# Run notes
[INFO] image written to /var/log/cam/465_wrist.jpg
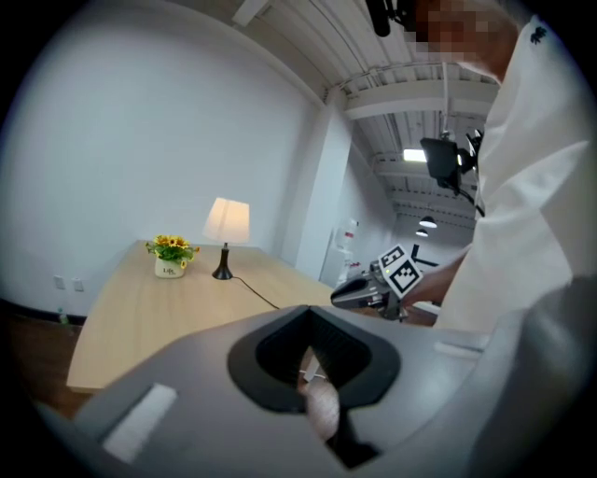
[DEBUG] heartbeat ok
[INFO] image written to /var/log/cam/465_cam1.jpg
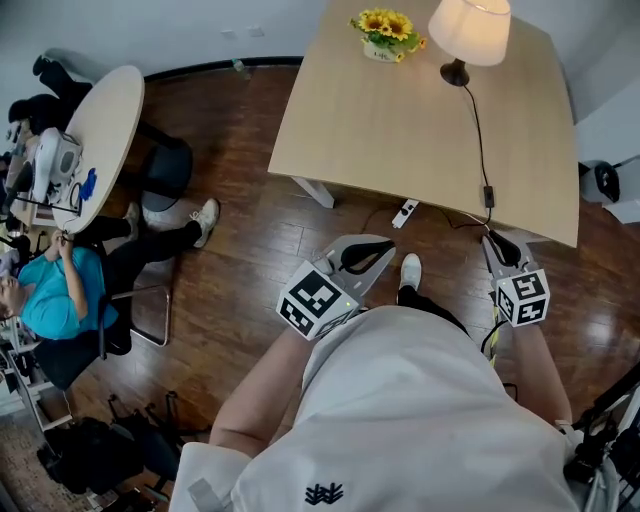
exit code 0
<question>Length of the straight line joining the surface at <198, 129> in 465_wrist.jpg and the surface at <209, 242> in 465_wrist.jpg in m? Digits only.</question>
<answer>0.832</answer>
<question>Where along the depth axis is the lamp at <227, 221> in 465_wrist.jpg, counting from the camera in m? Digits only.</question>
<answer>0.504</answer>
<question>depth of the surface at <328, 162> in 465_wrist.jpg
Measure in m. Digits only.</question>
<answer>1.428</answer>
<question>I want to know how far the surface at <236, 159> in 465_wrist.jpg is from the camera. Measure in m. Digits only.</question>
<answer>0.963</answer>
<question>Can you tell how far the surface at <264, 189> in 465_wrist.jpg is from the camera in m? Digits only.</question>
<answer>1.208</answer>
